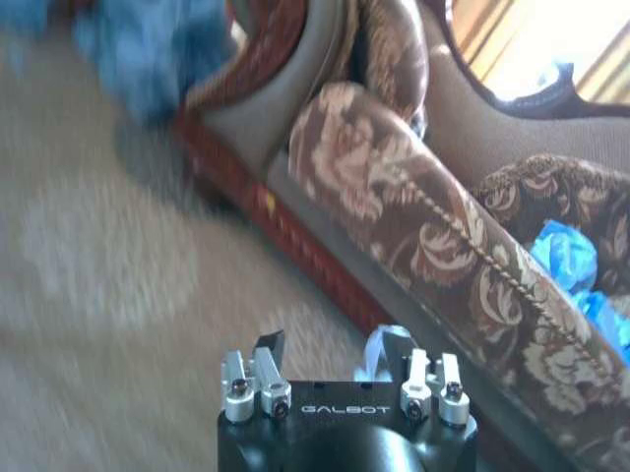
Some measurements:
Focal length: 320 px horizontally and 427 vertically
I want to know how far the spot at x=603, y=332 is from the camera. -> 903 mm.
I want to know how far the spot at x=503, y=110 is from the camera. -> 1482 mm.
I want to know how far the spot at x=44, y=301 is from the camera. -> 518 mm.
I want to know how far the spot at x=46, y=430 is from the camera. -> 429 mm.
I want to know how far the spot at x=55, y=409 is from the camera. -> 448 mm.
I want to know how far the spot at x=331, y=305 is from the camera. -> 1024 mm.
